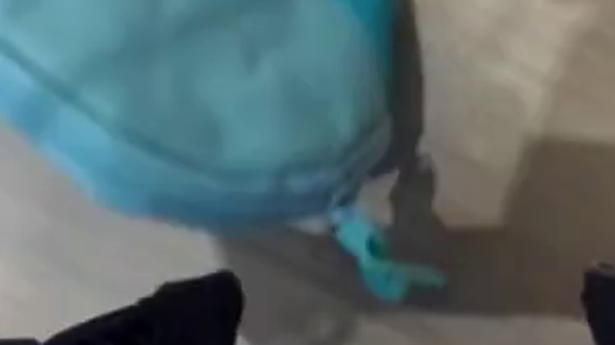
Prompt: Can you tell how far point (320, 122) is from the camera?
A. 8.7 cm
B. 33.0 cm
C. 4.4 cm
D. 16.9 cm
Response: D

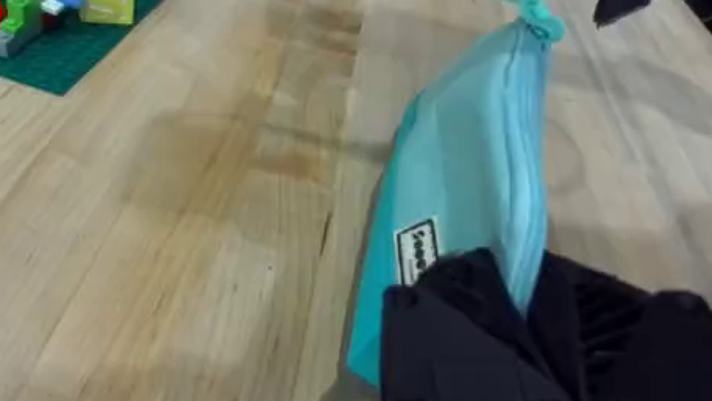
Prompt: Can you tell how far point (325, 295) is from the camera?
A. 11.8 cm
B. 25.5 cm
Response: B

